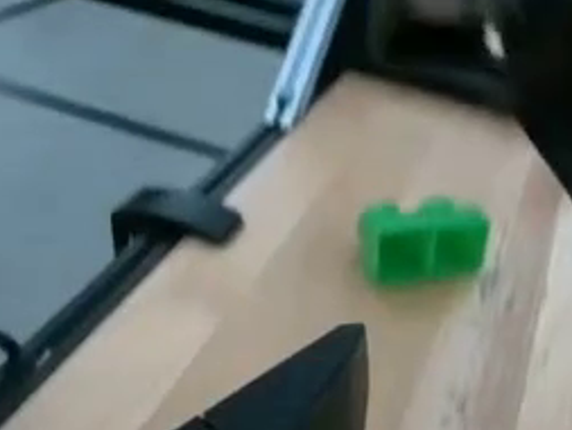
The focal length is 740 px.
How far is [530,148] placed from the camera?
1.667 ft

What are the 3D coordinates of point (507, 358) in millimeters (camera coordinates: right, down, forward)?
(105, 69, 334)

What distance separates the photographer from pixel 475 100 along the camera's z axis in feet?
1.814

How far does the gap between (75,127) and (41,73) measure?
32.8 centimetres

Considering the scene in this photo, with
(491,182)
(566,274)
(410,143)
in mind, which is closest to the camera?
(566,274)

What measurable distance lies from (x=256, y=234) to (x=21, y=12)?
98.54 inches

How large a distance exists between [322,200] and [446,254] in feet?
0.292

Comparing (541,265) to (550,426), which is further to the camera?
(541,265)

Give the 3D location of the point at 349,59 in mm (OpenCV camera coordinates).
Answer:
(51, -120, 572)

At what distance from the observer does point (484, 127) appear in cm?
52.8

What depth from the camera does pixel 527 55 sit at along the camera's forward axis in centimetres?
15.9

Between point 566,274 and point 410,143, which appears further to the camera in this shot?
point 410,143

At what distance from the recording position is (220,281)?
37.0 cm

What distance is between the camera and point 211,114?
2208 millimetres

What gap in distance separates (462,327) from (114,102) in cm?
198.1

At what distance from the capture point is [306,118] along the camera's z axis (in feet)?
1.680

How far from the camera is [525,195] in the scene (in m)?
0.454

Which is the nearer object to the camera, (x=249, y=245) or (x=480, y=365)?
(x=480, y=365)

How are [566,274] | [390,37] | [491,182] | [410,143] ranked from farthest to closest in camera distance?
[410,143] → [491,182] → [566,274] → [390,37]

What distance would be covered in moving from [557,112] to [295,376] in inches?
4.66

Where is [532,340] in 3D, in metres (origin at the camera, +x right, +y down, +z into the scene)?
(0.121, 0.062, 0.344)

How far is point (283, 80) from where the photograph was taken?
1.675 ft
